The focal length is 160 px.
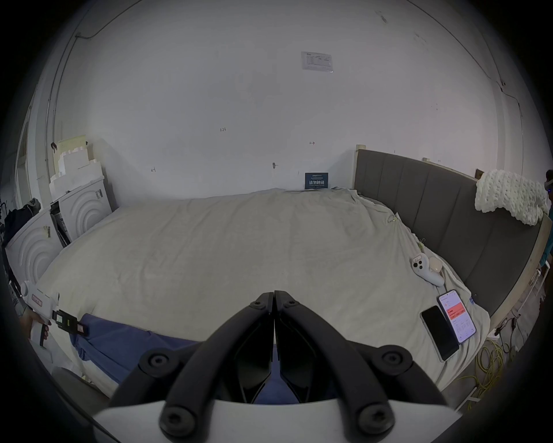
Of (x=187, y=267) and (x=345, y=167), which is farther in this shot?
(x=345, y=167)

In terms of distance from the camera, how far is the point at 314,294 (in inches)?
14.57

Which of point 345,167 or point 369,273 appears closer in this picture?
point 369,273

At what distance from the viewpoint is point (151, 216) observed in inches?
32.12

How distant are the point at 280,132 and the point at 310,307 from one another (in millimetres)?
1044

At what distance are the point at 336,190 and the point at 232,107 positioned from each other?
92.1 cm

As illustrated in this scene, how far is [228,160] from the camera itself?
107.0 cm

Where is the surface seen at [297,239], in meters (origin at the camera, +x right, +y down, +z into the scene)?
(0.074, 0.061, 0.572)

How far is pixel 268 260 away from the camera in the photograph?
48.6cm

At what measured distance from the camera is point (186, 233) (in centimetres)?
63.4

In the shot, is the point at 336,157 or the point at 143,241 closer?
the point at 143,241

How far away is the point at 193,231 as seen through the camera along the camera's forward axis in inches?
25.63

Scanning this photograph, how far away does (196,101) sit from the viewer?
85.0cm

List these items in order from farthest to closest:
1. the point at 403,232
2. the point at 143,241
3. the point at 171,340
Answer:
the point at 143,241
the point at 403,232
the point at 171,340

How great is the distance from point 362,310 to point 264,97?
1215 mm

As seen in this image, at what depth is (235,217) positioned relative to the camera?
2.483ft

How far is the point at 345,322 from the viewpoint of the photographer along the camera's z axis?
0.961 feet

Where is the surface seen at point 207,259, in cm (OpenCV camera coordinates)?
(-22.7, 12.1, 49.4)

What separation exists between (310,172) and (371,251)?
2.668 feet

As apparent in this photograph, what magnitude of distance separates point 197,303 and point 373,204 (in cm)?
86.2

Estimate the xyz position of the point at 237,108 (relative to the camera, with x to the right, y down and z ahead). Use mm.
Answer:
(-267, -759, 909)

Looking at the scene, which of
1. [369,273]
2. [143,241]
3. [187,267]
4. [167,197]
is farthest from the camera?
[167,197]

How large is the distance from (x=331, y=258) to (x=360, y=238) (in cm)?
16.5
